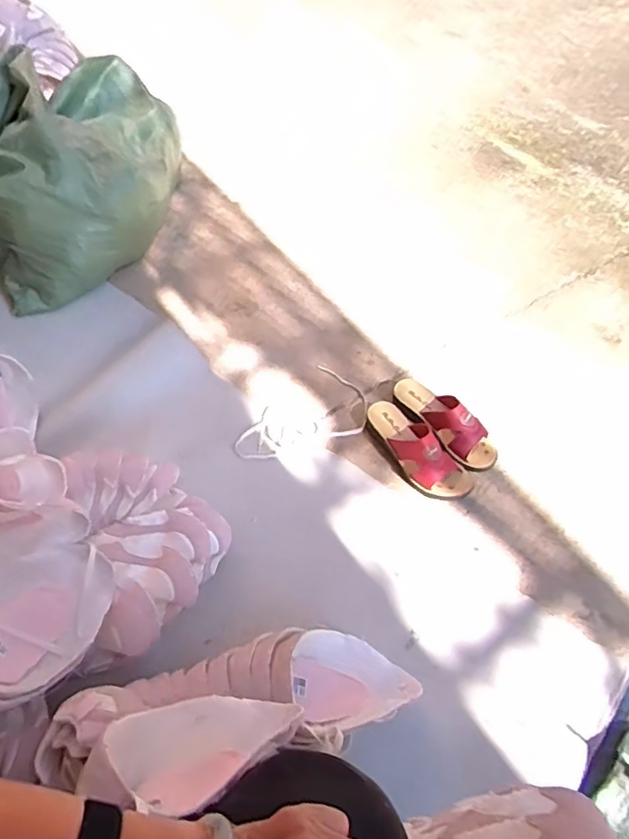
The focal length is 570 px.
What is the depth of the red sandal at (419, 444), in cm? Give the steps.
Edges: (373, 403), (459, 498)
Actual size ≈ 22.1 cm
Size in pixels = √((459 − 373)² + (498 − 403)²) = 128 px
Depth = focal length × actual size / size in pixels = 570 × 22.1 / 128 = 98.4 cm
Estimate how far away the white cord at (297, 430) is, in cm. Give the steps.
Edges: (245, 460), (349, 381)
Actual size ≈ 24.8 cm
Size in pixels = √((349 − 245)² + (460 − 381)²) = 131 px
Depth = focal length × actual size / size in pixels = 570 × 24.8 / 131 = 107.9 cm
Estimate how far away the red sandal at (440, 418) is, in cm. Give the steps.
Edges: (402, 378), (491, 468)
Actual size ≈ 22.8 cm
Size in pixels = √((491 − 402)² + (468 − 378)²) = 127 px
Depth = focal length × actual size / size in pixels = 570 × 22.8 / 127 = 102.3 cm
